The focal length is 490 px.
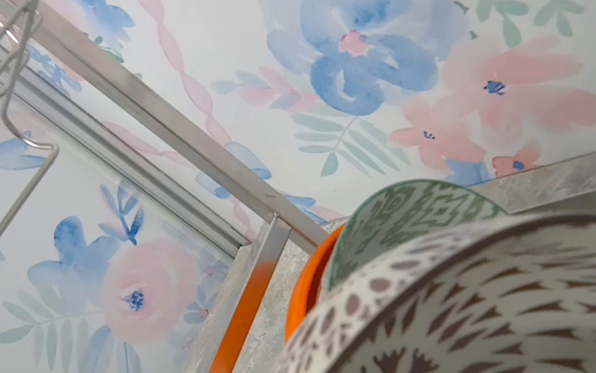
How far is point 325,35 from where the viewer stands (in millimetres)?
376

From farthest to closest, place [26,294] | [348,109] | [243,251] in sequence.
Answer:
[243,251] → [26,294] → [348,109]

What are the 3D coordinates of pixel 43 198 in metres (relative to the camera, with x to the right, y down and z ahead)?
(-0.328, 0.015, 0.593)

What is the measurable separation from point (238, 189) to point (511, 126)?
214mm

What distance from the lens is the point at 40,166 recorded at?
0.59 meters

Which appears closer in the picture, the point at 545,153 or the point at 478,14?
the point at 478,14

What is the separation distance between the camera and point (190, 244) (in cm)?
70.1

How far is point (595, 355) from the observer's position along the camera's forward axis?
0.13 m

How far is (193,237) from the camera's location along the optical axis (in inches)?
27.75

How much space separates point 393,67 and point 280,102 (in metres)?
0.12

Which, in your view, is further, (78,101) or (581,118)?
(78,101)

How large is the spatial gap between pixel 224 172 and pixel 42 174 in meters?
0.43

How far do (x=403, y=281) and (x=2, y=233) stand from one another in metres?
0.61

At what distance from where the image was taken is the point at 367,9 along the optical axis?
0.35 metres

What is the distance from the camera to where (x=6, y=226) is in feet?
1.83

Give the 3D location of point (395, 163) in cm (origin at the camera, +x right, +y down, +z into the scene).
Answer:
(8.2, -1.7, 44.9)

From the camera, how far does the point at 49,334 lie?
22.20 inches
